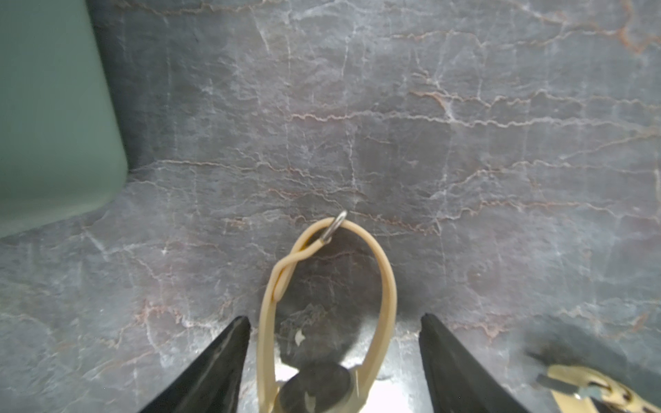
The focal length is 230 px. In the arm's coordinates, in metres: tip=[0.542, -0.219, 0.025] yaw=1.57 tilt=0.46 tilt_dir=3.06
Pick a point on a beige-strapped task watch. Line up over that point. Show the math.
Beige-strapped task watch: pixel (391, 297)
Going straight down, the gripper lands at: (332, 319)
Error right in the picture ≈ 0.025 m
Error up in the picture ≈ 0.011 m
Picture right, in the arm's axes = (cos(yaw), sin(yaw)) = (cos(1.57), sin(1.57)) = (0.001, 1.000)
Picture up, in the arm's axes = (-sin(yaw), cos(yaw)) = (-1.000, 0.001)
Move = error right × picture right + error up × picture up = 0.025 × (0.001, 1.000) + 0.011 × (-1.000, 0.001) = (-0.011, 0.025) m
Target = tip + move = (0.542, -0.219) + (-0.011, 0.025) = (0.531, -0.194) m
Length of the move = √((-0.011)² + 0.025²) = 0.027 m
Already lined up (within 0.02 m)? 0.027 ≥ 0.02, so no
